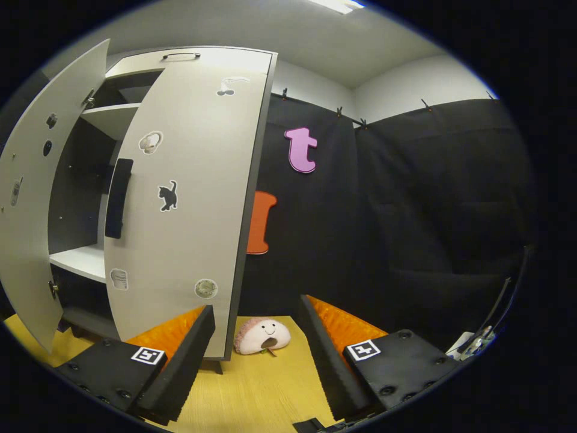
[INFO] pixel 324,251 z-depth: 1136 millimetres
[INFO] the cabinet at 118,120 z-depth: 415 millimetres
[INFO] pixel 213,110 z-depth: 339 millimetres
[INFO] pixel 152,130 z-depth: 277 millimetres
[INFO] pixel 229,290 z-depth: 327 millimetres
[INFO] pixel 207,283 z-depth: 311 millimetres
